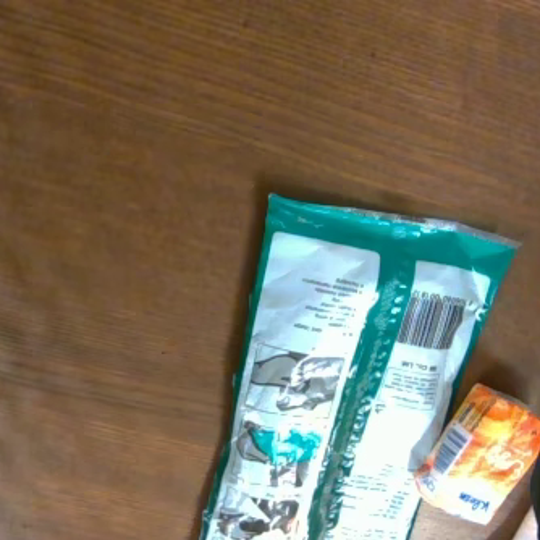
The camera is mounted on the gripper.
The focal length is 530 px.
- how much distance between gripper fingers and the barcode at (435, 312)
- 22.3 cm away.
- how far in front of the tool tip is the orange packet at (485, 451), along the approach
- Roughly 15.7 cm ahead of the tips.
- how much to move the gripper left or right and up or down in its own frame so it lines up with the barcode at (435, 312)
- The in-plane displacement from the gripper axis to the barcode at (435, 312) amounts to 10.7 cm to the right and 6.5 cm down.
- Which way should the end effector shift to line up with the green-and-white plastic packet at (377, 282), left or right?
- Pretty sure it's right.
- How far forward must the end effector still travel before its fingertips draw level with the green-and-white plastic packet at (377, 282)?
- About 18.5 cm along the axis.
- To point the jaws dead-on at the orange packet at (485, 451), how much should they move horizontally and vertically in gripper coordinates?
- The sideways and vertical offset from the gripper's axis to the orange packet at (485, 451) is 13.9 cm to the right and 13.9 cm down.
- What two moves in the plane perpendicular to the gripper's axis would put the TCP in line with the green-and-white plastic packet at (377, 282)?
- You'd move 7.3 cm to the right and 4.6 cm down.
